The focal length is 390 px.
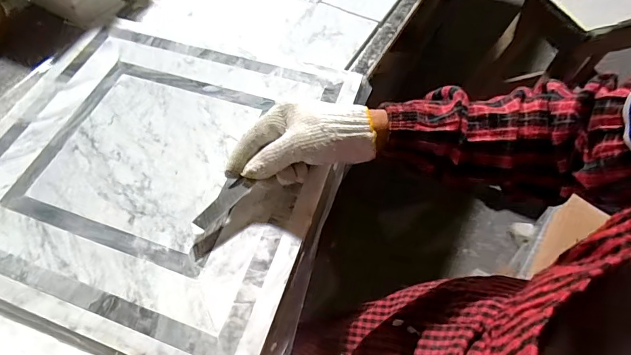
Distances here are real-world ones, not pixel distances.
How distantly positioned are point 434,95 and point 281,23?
294 millimetres

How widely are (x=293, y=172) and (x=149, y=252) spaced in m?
0.162

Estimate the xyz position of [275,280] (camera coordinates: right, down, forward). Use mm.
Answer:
(-39, 97, 357)

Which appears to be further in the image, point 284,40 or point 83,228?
point 284,40

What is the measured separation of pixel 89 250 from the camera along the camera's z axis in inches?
14.10

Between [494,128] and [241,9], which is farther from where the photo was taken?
[241,9]

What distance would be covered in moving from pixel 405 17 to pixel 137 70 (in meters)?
0.407

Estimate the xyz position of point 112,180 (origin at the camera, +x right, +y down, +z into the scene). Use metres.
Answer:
(-0.224, 0.004, 0.403)

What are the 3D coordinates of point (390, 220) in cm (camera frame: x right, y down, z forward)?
(23.5, 14.0, 126.4)

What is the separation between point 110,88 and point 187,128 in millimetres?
128

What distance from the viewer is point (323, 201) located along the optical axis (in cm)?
41.8

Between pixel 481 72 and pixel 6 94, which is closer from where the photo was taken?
pixel 6 94

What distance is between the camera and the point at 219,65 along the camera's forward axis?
51.2cm

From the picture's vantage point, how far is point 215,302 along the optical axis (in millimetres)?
341

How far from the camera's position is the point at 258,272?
36.0 cm

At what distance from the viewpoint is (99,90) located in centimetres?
47.5

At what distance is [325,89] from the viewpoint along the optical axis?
1.615 feet

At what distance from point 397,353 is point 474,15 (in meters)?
1.558

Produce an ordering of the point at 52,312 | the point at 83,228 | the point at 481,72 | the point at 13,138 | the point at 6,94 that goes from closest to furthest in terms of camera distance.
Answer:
the point at 52,312 < the point at 83,228 < the point at 13,138 < the point at 6,94 < the point at 481,72

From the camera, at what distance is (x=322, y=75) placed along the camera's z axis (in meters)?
0.508

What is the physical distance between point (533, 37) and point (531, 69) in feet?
0.956

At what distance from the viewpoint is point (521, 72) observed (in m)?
1.367

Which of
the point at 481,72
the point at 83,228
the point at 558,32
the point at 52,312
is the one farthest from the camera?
the point at 481,72
